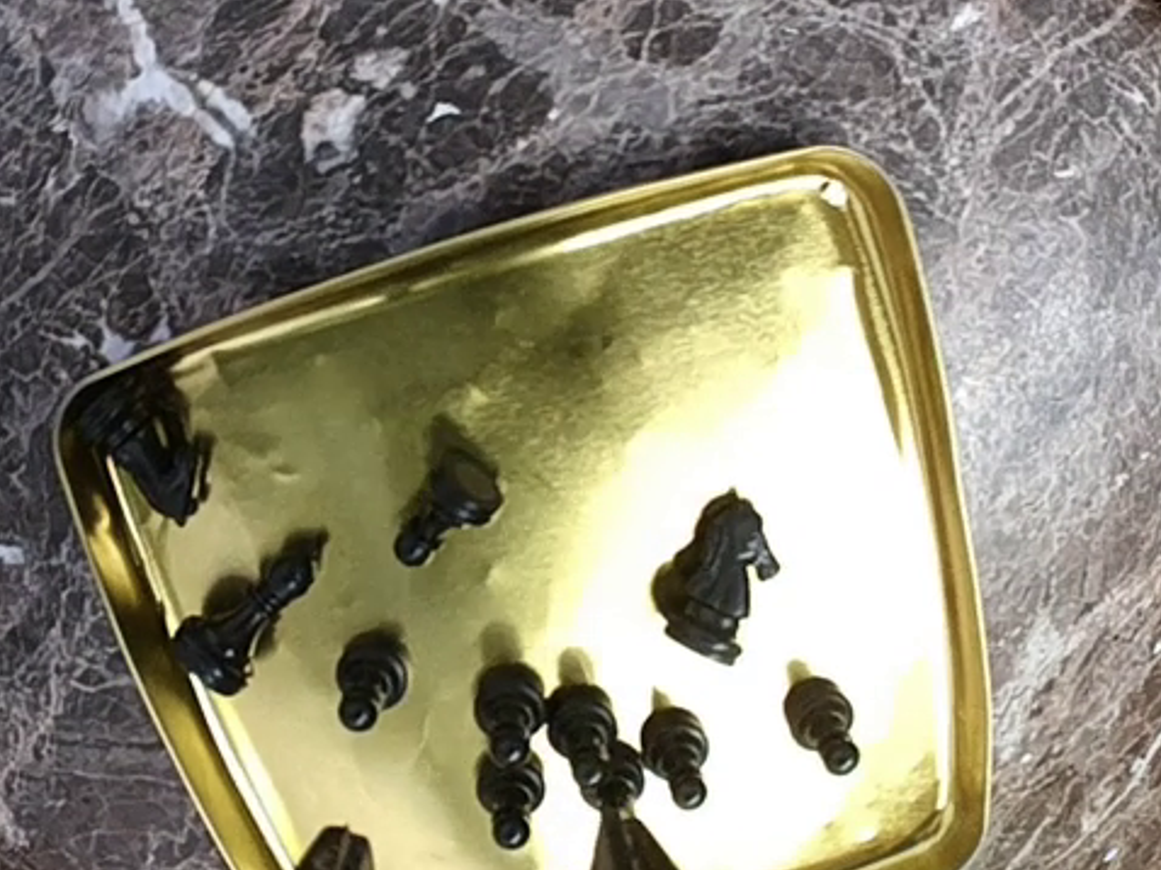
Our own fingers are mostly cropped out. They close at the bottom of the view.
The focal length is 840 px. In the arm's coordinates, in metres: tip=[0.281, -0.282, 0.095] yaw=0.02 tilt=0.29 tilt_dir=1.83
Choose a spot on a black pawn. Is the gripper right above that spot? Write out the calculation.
Black pawn: at (671, 735)
Spot straight below the gripper: (507, 621)
Gap right in the picture ≈ 0.035 m
Gap up in the picture ≈ -0.026 m
Picture right, in the arm's axes = (cos(yaw), sin(yaw)) = (cos(0.02), sin(0.02)) = (1.000, 0.020)
Picture up, in the arm's axes = (-sin(yaw), cos(yaw)) = (-0.020, 1.000)
Move = gap right * picture right + gap up * picture up = 0.035 * (1.000, 0.020) + (-0.026) * (-0.020, 1.000) = (0.036, -0.025) m
Target = tip + move = (0.281, -0.282) + (0.036, -0.025) = (0.317, -0.307) m
Distance to move = sqrt(0.036^2 + (-0.025)^2) = 0.044 m
Lined up (within 0.02 m)? 0.044 >= 0.02, so no
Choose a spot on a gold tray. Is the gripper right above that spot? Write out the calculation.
Gold tray: at (644, 351)
Spot straight below the gripper: (507, 621)
Gap right in the picture ≈ 0.027 m
Gap up in the picture ≈ 0.056 m
Picture right, in the arm's axes = (cos(yaw), sin(yaw)) = (cos(0.02), sin(0.02)) = (1.000, 0.020)
Picture up, in the arm's axes = (-sin(yaw), cos(yaw)) = (-0.020, 1.000)
Move = gap right * picture right + gap up * picture up = 0.027 * (1.000, 0.020) + 0.056 * (-0.020, 1.000) = (0.026, 0.057) m
Target = tip + move = (0.281, -0.282) + (0.026, 0.057) = (0.307, -0.225) m
Distance to move = sqrt(0.026^2 + 0.057^2) = 0.063 m
Lined up (within 0.02 m)? 0.063 >= 0.02, so no
